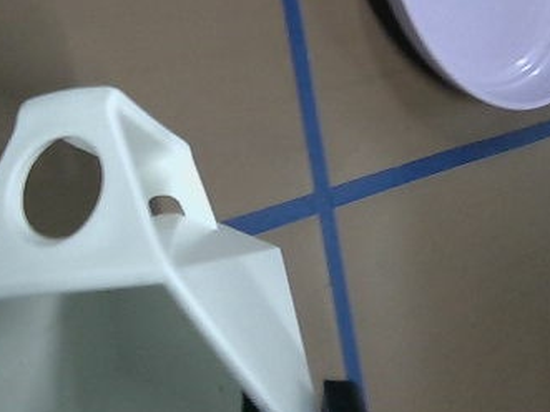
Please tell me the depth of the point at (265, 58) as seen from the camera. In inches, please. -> Roughly 13.0 in from the viewpoint.
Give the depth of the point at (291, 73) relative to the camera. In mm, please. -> Approximately 340 mm.
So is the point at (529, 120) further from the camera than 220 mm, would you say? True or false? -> True.
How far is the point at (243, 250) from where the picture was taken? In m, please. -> 0.209 m or so.
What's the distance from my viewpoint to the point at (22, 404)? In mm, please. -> That's 171 mm.
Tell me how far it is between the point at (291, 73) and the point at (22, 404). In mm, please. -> Close to 207 mm.
